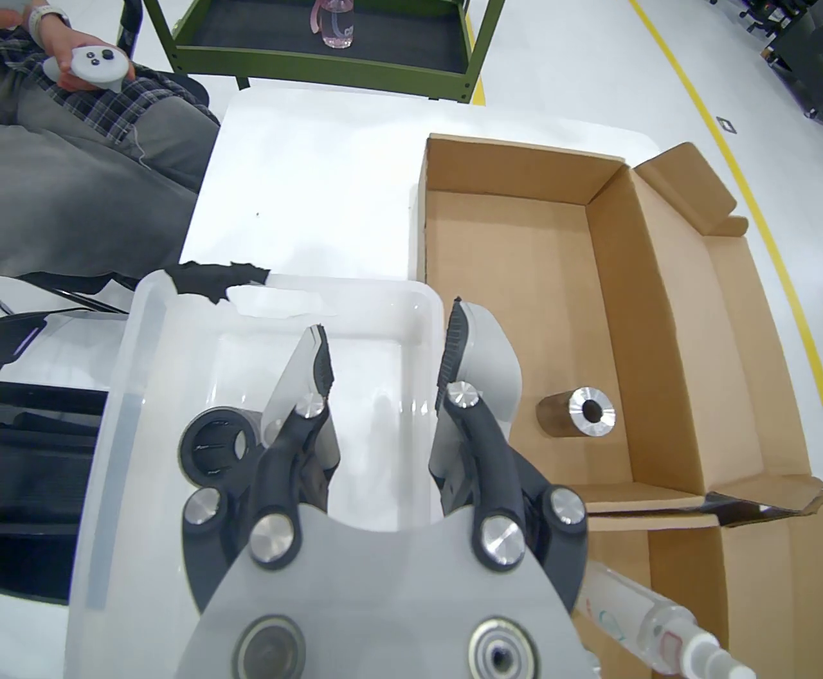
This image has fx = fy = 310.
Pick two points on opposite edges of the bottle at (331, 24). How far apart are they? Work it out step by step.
True size: about 7.8 cm
Opposite edges: (319, 24), (353, 24)
Apparent size = 353 - 319 = 34 px
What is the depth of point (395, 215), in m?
0.339
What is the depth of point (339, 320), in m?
0.258
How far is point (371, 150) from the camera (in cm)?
36.6
